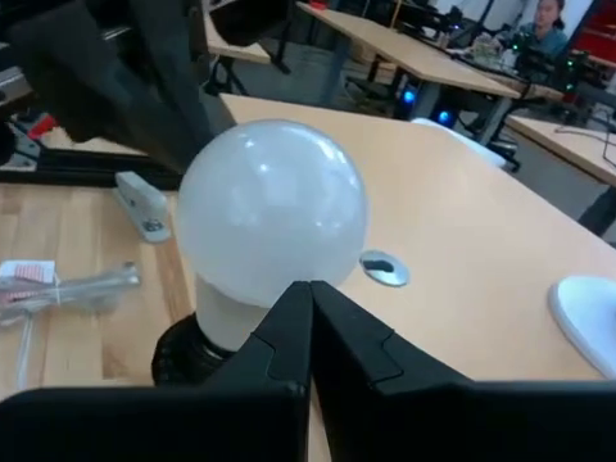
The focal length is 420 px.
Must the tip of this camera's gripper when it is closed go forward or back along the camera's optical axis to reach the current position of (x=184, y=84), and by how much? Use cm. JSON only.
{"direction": "forward", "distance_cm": 3.8}

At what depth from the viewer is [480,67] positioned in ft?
9.421

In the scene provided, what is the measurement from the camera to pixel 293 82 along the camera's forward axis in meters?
3.765

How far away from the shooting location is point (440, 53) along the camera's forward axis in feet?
9.890

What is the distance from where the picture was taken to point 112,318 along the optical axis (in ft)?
1.318

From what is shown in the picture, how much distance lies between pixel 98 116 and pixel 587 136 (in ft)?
5.943

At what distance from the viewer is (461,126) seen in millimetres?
3372

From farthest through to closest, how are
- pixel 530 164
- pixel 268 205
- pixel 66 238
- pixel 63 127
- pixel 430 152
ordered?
pixel 530 164, pixel 430 152, pixel 66 238, pixel 63 127, pixel 268 205

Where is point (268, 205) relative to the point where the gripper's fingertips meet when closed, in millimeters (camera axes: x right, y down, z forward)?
(-14, -25, 9)

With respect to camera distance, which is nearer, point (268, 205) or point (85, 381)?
point (268, 205)

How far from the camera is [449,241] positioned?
2.406ft

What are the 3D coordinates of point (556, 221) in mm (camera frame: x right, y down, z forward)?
(544, -21, 956)

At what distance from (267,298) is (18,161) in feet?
1.844

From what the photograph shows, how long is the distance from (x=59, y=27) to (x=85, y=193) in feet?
1.545

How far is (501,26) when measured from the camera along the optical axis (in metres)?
3.491

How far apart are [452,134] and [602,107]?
15.249 ft

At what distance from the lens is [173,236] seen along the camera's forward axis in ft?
1.739

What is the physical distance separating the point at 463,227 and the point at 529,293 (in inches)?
6.61

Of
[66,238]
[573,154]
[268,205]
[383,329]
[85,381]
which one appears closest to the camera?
[383,329]

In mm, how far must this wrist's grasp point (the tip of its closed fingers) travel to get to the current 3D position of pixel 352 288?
445

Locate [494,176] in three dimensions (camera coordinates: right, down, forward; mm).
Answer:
(470, -138, 1092)

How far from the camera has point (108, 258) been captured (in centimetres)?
46.6

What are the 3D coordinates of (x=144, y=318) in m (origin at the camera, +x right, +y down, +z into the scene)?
(-0.166, 0.089, 0.414)

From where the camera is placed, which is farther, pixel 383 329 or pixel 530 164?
pixel 530 164

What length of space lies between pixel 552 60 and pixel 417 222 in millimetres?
2861

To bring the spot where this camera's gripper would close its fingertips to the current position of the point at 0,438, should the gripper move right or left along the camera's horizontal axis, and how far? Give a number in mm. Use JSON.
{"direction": "left", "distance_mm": 28}

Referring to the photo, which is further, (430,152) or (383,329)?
(430,152)
